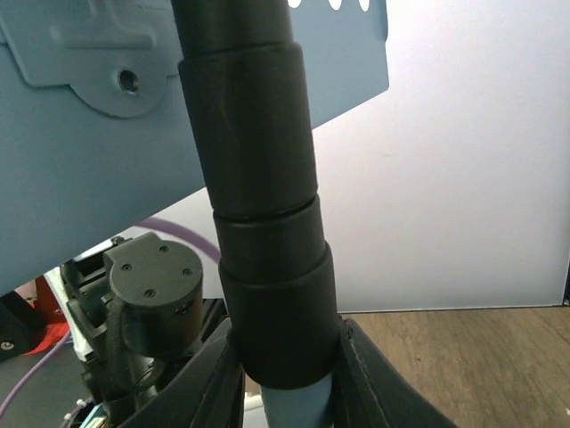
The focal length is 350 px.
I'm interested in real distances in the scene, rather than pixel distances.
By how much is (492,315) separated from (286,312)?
27.49 inches

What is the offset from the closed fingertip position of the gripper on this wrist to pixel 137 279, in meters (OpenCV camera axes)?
(-0.092, 0.006, 0.121)

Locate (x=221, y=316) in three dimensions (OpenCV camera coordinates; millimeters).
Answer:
(-139, 229, 777)

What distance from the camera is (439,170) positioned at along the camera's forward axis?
2.076ft

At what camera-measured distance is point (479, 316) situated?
63.4 centimetres

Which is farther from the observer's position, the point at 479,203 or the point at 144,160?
the point at 479,203

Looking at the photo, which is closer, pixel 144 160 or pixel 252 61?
pixel 252 61

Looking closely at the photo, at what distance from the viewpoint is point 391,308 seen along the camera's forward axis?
0.758 meters

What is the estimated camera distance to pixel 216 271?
79.4 cm

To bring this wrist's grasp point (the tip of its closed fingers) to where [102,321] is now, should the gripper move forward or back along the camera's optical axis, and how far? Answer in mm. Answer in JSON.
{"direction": "forward", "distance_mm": 188}

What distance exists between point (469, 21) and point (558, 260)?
0.474 meters

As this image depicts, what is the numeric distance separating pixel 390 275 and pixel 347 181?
227 mm

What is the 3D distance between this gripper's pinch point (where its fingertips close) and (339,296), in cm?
69.8

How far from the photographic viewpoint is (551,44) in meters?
0.534

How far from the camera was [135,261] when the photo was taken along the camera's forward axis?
0.226m

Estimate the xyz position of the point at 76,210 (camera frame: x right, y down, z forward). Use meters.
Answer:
(-0.048, -0.001, 0.080)

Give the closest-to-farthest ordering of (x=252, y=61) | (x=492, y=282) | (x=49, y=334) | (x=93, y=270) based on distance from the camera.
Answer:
(x=252, y=61)
(x=93, y=270)
(x=492, y=282)
(x=49, y=334)

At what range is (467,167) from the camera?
24.49 inches

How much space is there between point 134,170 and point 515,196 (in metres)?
0.711

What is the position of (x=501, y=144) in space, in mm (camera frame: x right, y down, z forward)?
(380, -121, 598)

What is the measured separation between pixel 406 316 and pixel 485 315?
141mm

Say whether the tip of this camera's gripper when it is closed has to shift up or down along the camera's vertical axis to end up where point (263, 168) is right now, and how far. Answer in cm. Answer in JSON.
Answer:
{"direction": "up", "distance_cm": 4.3}

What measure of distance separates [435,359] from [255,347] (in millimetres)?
585

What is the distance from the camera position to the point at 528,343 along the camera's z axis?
1.844 ft

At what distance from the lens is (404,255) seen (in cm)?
70.7

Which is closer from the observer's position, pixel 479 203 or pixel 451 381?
pixel 451 381

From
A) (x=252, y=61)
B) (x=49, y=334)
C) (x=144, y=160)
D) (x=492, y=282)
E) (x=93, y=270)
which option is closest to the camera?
(x=252, y=61)
